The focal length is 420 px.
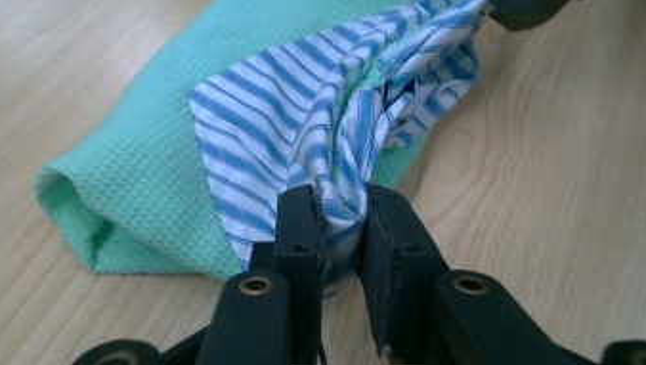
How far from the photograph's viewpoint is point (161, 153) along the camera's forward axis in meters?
0.125

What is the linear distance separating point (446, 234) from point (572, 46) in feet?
0.350

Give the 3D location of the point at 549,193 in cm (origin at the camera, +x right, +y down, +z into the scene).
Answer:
(7.9, 0.4, 15.0)

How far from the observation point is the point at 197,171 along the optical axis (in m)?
0.131

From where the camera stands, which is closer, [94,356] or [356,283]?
[94,356]

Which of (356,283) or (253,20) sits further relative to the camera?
(253,20)

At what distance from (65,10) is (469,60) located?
0.220 meters

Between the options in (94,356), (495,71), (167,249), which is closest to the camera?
(94,356)

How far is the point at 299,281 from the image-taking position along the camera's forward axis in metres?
0.075

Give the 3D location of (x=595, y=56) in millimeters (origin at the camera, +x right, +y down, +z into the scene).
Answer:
(113, -52, 181)

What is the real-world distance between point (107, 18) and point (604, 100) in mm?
242

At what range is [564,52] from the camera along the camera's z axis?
0.184 metres

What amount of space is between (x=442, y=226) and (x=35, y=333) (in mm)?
146

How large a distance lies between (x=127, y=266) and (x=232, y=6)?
0.397 feet

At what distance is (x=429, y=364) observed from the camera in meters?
0.075

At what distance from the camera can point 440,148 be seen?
163 mm

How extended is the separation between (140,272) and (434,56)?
0.123 meters

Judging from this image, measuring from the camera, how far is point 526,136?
16.3cm

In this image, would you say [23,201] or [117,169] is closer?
[117,169]

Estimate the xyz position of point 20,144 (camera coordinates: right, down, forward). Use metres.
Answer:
(-0.139, -0.018, 0.181)

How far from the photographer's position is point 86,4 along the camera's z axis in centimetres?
23.2

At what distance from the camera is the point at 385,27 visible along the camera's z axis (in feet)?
0.482

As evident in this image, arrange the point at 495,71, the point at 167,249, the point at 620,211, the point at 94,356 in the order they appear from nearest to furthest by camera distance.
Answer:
the point at 94,356 < the point at 167,249 < the point at 620,211 < the point at 495,71
